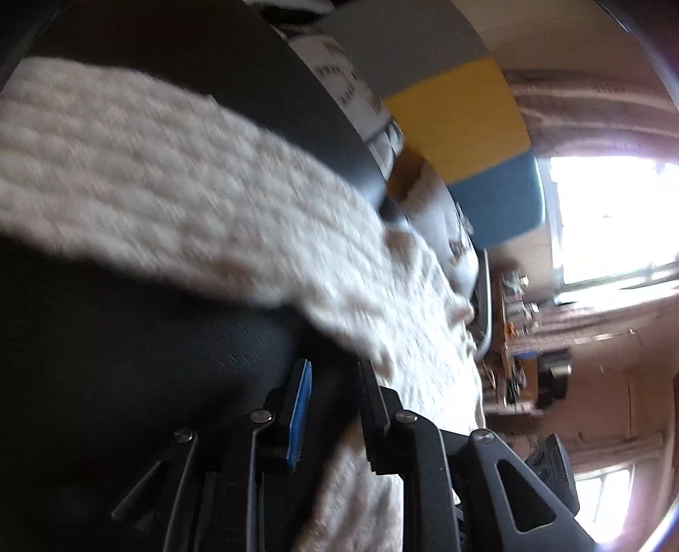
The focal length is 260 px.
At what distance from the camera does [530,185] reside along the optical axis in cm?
73.6

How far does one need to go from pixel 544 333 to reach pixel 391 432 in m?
1.875

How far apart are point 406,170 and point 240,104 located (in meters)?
0.804

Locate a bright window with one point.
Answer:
(615,212)

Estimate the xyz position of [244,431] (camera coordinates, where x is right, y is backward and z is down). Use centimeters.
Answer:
(-2.8, -7.0, 4.2)

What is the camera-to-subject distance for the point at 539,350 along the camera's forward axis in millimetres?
1395

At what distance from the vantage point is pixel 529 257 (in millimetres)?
1219

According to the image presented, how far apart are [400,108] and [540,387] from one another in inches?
101.20

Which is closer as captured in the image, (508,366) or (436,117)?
(436,117)

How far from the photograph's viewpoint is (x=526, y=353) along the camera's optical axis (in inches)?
62.30

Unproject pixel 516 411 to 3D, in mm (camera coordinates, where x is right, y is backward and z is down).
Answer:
(1605, -1738, 1024)

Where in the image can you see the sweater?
(170, 177)

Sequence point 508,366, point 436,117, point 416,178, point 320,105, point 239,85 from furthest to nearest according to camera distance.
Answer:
point 508,366 > point 416,178 > point 436,117 > point 320,105 > point 239,85

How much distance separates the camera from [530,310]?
4.210 feet

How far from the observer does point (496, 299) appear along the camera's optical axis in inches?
48.86

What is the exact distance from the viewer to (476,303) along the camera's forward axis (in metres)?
0.918

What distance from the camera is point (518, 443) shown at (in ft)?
6.047

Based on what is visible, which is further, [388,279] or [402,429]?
[388,279]

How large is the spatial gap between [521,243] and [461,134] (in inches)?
33.32
